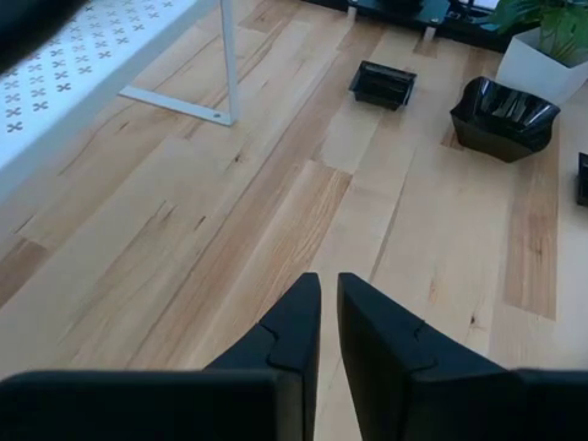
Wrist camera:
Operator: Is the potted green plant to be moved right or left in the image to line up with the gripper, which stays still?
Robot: left
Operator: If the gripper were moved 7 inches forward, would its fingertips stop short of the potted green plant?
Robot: yes
